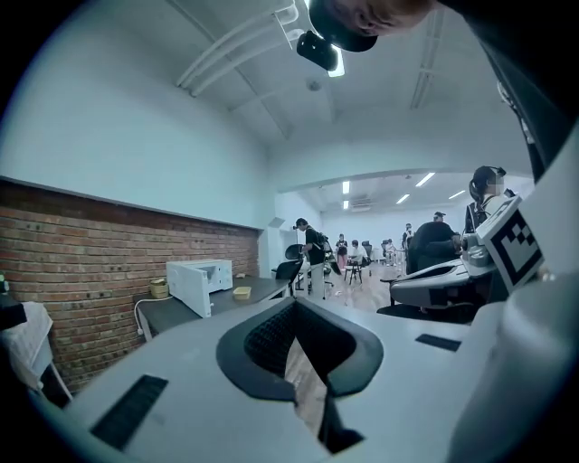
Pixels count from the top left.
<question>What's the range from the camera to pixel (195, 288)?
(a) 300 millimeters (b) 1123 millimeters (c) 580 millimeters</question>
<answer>c</answer>
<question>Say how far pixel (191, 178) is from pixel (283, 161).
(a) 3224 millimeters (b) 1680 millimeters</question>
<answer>b</answer>
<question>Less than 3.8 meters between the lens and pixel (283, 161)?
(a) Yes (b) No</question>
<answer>a</answer>
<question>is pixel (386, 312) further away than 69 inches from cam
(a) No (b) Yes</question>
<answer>a</answer>
